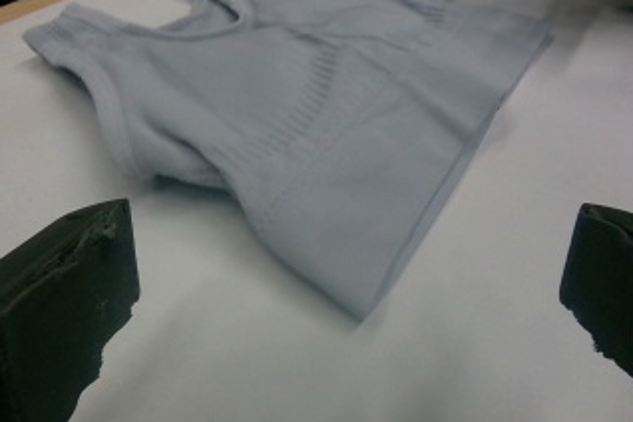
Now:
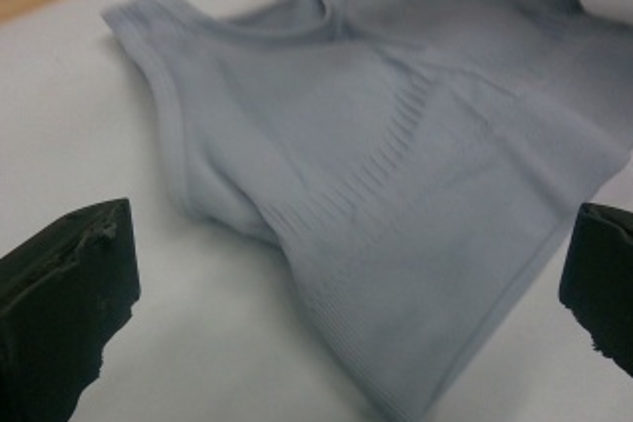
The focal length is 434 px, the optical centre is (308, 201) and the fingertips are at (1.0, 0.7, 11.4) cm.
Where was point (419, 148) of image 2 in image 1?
[336, 96]
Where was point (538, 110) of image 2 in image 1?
[430, 60]
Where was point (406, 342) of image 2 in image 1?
[350, 246]
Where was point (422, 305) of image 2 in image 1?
[360, 214]
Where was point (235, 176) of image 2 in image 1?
[176, 129]
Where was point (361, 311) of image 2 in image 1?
[306, 223]
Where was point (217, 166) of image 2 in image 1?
[158, 125]
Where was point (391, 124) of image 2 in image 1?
[309, 82]
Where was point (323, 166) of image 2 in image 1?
[255, 118]
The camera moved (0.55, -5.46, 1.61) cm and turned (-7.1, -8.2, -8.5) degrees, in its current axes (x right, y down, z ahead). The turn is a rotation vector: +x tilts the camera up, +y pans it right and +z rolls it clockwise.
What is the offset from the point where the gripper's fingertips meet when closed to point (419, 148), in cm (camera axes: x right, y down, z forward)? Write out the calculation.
In image 1: (336, 96)
Lens distortion: small
Without the rotation = (336, 96) rotated by (7.1, 8.2, 8.5) degrees = (422, 44)
Disparity in y = 44 − 148 = -104 px
Pixels from centre = 44 − 201 = -157 px
Depth = (focal length × move down − pixels from centre × move ahead) / disparity = (434 × (-5.46) − (-157) × 1.61) / (-104) = (-2369.64 − (-252.77)) / (-104) = -2116.87 / (-104) = 20.4 cm
Right of the camera = (x − centre x) × depth / focal length = (419 − 308) × 20.4 / 434 = 5.2 cm
Down from the camera = (y − centre y) × depth / focal length = (148 − 201) × 20.4 / 434 = -2.5 cm
From the fingertips = (right, down, depth) − fingertips = (5.2, -2.5, 20.4) − (1.0, 0.7, 11.4) = (4.2, -3.2, 9.0) cm
Would closing now pinch that exact spot? no
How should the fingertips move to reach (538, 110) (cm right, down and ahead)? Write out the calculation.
In image 1: (430, 60)
Lens distortion: small
Without the rotation = (430, 60) rotated by (7.1, 8.2, 8.5) degrees = (535, 15)
Disparity in y = 15 − 110 = -95 px
Pixels from centre = 15 − 201 = -186 px
Depth = (focal length × move down − pixels from centre × move ahead) / disparity = (434 × (-5.46) − (-186) × 1.61) / (-95) = (-2369.64 − (-299.46)) / (-95) = -2070.18 / (-95) = 21.8 cm
Right of the camera = (x − centre x) × depth / focal length = (538 − 308) × 21.8 / 434 = 11.6 cm
Down from the camera = (y − centre y) × depth / focal length = (110 − 201) × 21.8 / 434 = -4.6 cm
From the fingertips = (right, down, depth) − fingertips = (11.6, -4.6, 21.8) − (1.0, 0.7, 11.4) = (10.6, -5.3, 10.4) cm
Would closing now pinch that exact spot? no
